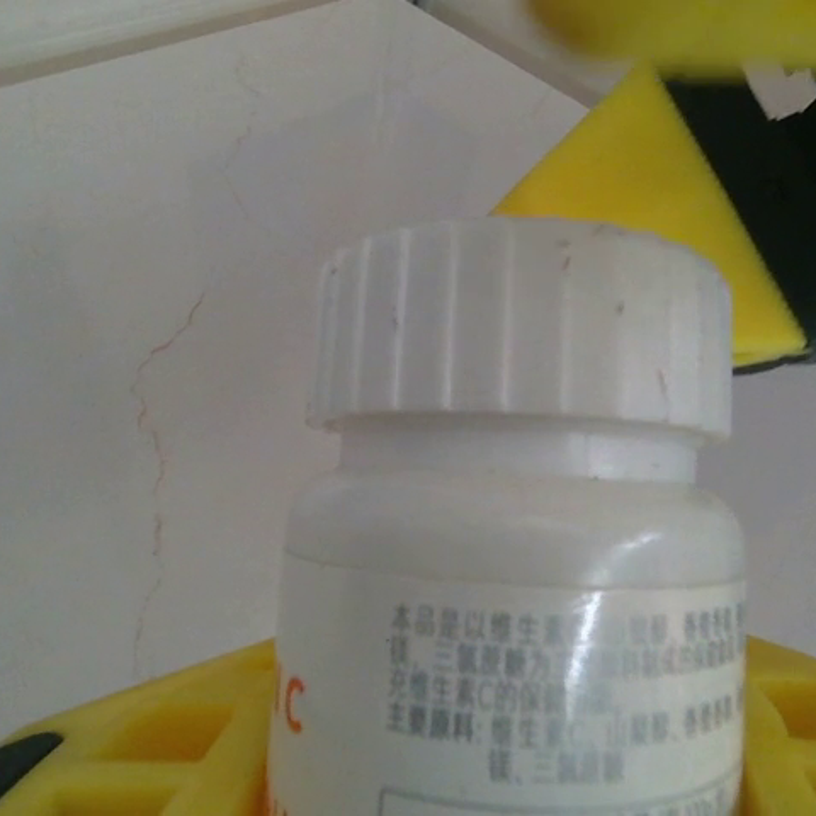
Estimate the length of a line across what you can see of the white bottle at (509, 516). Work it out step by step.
Real size ≈ 3.7 cm
Edge pixels: (289, 516), (733, 516)
Apparent size = 733 − 289 = 444 px
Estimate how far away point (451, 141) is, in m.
0.512
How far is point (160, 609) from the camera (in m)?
0.254
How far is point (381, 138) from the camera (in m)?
0.491
